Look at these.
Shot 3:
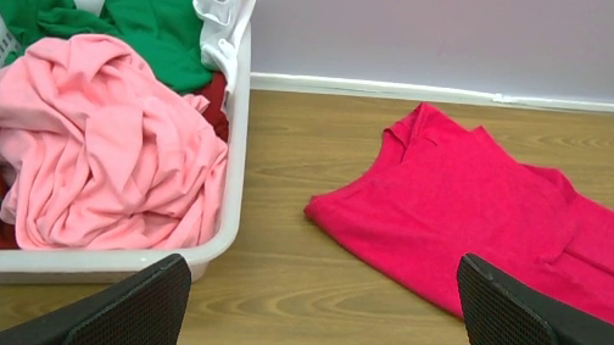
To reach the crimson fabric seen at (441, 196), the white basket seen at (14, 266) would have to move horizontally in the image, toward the right.
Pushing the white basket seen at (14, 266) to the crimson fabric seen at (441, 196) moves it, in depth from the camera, farther
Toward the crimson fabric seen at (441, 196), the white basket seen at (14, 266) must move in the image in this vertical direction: up.
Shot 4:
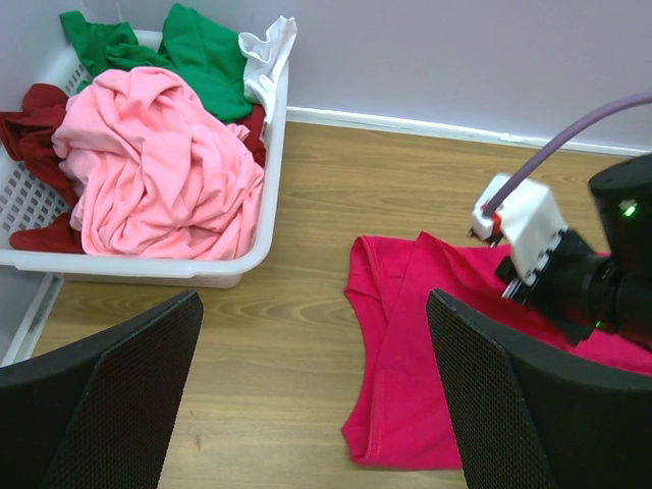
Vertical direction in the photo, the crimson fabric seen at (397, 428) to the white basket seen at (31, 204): up.
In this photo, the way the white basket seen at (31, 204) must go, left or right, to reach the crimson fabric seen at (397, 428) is right.
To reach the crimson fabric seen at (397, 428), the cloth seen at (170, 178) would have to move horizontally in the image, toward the right.
